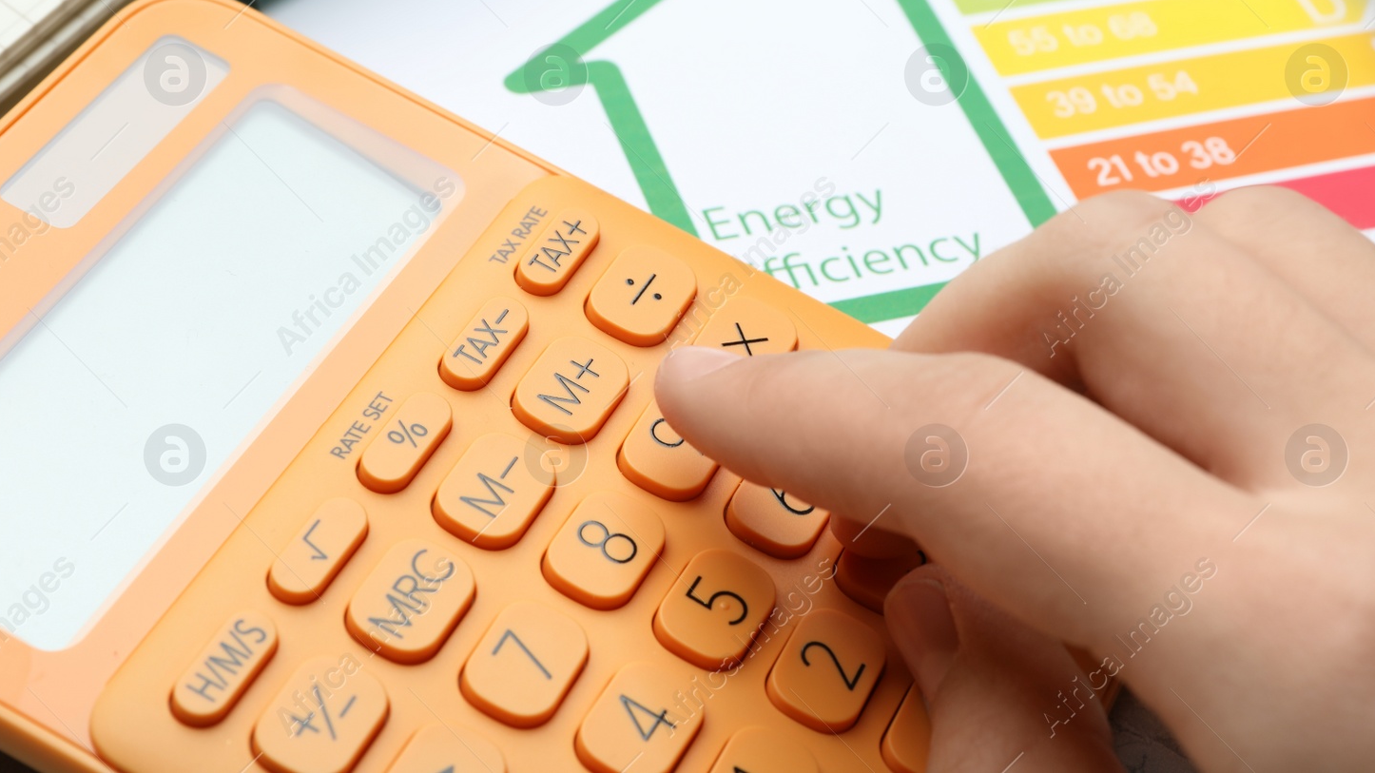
### The calculator button seen at <525, 664>: how wide?
1.5 cm

### The calculator button seen at <525, 664> — depth?
1. 132.9 cm
2. 40.1 cm
3. 73.0 cm
4. 22.0 cm
4

